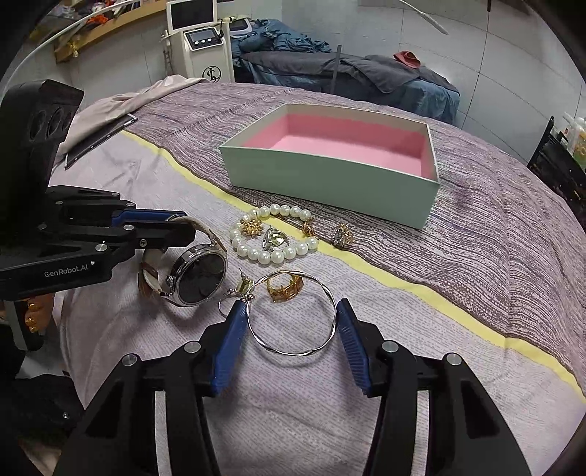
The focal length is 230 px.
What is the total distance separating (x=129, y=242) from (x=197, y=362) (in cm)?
8.1

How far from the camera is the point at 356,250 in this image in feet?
0.534

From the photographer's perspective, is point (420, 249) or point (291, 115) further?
point (291, 115)

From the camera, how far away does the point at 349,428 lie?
8.4cm

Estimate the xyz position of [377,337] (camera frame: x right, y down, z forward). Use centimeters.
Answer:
(3.5, 3.8, 8.4)

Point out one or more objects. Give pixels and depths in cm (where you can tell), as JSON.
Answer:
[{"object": "wristwatch", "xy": [200, 276], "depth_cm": 11.8}, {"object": "tablet", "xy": [99, 137]}, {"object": "pearl bracelet", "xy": [273, 234]}, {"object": "gold ring", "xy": [286, 290]}, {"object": "thin silver bangle", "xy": [293, 315]}, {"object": "white machine", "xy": [200, 40]}]

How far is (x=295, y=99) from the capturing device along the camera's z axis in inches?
15.76

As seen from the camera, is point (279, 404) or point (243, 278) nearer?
point (279, 404)

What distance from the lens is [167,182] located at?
240mm

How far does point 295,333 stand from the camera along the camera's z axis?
12.5cm

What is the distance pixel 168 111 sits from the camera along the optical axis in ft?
1.382

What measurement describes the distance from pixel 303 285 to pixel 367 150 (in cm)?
20.6

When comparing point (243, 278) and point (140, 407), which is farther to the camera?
point (243, 278)

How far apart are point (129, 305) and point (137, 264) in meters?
0.039

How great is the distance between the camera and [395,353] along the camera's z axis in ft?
0.228

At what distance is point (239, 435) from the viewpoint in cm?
8.5

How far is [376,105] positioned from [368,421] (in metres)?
0.523

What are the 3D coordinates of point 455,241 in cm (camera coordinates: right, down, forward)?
(14.1, -0.5, 15.9)
